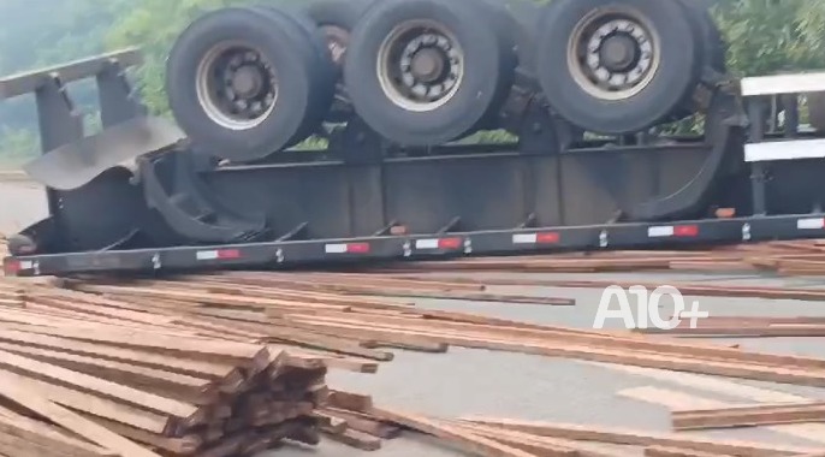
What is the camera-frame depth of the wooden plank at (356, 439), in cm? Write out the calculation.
Opposite edges: (323, 431), (380, 447)
Real span across the view ≈ 28.7 cm
Span in the image = √((380 - 323)² + (447 - 431)²) = 59 px
Focal length ≈ 1530 px
Depth = focal length × real span / span in the image = 1530 × 28.7 / 59 = 744.3 cm
